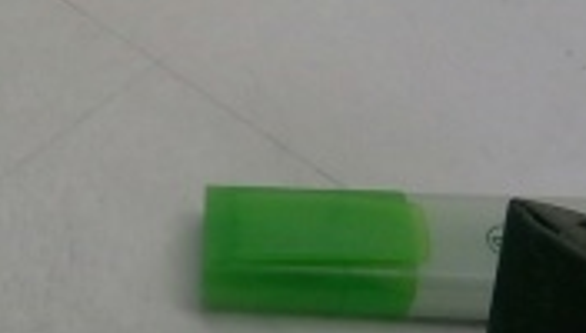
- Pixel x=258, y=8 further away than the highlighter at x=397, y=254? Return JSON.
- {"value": true}
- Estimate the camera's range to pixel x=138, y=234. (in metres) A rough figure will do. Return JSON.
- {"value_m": 0.15}
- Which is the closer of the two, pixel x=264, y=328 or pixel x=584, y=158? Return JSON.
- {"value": "pixel x=264, y=328"}
